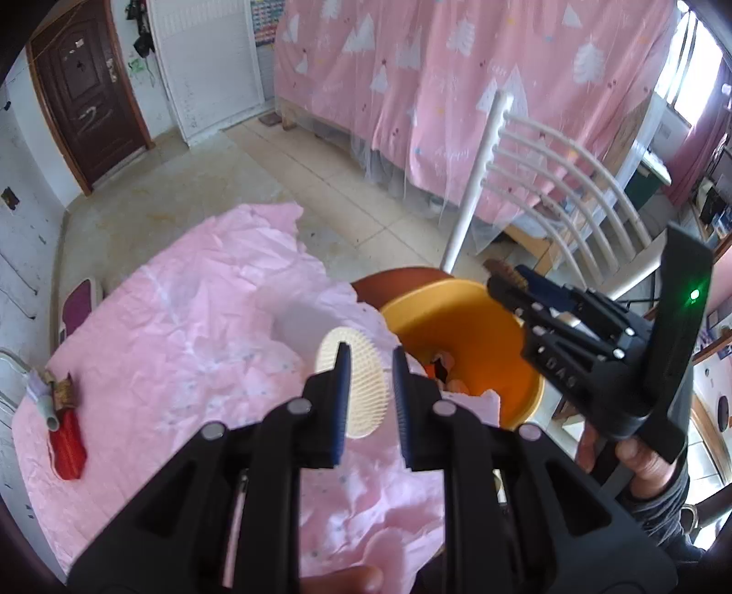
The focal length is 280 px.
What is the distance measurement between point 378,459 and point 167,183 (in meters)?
2.192

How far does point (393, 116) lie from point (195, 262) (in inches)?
46.05

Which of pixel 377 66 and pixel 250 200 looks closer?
pixel 377 66

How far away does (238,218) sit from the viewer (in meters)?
0.282

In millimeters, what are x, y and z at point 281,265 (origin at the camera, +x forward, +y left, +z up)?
(253, 82, 21)

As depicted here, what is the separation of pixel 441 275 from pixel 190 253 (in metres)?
0.541

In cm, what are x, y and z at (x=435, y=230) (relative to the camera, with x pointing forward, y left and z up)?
(131.2, -31.6, 27.8)

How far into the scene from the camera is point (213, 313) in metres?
0.221

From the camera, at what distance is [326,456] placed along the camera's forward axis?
65mm

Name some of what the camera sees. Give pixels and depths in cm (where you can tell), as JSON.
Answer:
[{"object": "pink tablecloth", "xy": [160, 329], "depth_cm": 20.8}, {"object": "cream round mat", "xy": [362, 379]}, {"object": "bin", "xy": [467, 329], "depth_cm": 45.5}]

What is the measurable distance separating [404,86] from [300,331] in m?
1.200

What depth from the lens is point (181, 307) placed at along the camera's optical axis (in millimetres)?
221

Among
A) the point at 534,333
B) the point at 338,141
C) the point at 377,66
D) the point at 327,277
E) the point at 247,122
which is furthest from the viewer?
the point at 247,122

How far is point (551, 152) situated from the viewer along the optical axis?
1.080 feet

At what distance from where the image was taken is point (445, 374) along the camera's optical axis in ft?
1.701

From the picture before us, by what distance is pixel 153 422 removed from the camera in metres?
0.164

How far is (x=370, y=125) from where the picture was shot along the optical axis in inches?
47.41

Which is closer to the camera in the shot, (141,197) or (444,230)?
(444,230)
